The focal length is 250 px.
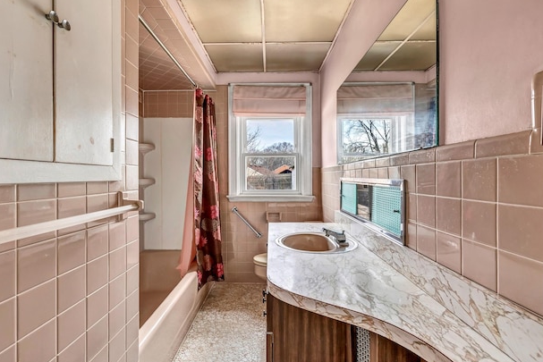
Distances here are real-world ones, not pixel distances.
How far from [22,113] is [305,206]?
2310 mm

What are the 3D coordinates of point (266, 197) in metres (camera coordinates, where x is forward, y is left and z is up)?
(2.62, 0.06, -0.18)

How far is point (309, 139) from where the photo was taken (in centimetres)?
266

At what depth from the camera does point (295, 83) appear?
2.63m

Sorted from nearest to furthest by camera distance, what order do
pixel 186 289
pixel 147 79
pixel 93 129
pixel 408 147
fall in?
pixel 93 129, pixel 408 147, pixel 186 289, pixel 147 79

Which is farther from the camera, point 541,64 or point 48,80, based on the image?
point 48,80

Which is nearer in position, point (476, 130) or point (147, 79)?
point (476, 130)

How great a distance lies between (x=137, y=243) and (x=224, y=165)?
1.63 m

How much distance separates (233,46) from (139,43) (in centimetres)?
75

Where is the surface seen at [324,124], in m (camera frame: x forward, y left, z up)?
(2.47, -0.53, 0.57)

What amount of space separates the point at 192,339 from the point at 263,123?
81.4 inches

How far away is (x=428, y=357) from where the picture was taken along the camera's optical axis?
0.59 metres

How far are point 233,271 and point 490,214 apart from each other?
2.41 m

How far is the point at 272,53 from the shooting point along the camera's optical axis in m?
2.25

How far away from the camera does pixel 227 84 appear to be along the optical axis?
8.68ft

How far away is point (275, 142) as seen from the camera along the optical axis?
2.71 m

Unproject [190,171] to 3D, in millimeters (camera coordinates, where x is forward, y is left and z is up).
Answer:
(2256, 747, 92)

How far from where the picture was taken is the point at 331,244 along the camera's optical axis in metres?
1.51

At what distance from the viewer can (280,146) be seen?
2714mm

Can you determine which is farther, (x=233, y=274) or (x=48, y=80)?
(x=233, y=274)

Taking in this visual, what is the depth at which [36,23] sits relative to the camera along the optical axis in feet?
1.97

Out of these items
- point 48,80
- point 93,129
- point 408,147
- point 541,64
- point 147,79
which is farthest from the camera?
point 147,79

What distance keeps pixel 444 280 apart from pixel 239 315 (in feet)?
5.71
